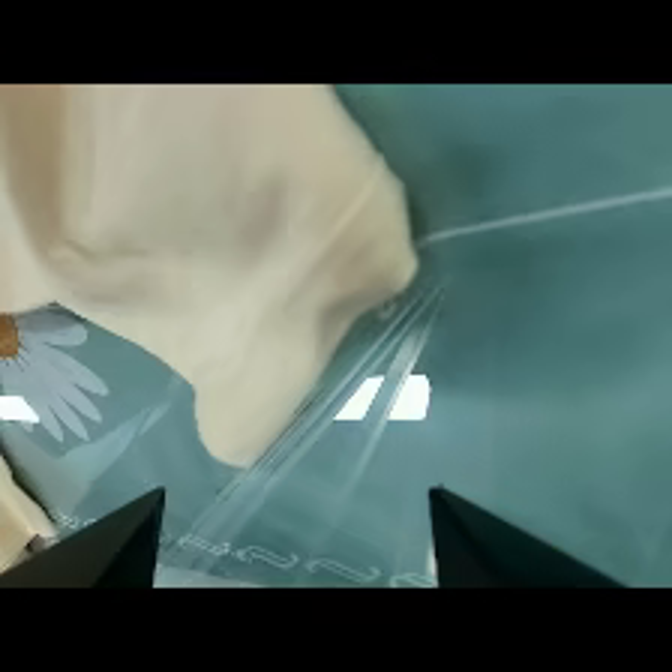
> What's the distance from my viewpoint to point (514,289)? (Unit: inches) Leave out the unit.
6.1
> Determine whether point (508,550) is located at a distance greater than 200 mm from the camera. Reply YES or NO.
NO
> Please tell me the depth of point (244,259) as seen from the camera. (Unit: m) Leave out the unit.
0.186
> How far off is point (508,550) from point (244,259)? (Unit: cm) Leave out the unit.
9.9
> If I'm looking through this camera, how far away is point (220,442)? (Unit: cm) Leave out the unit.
24.0
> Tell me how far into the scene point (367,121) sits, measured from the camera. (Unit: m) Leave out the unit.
0.150
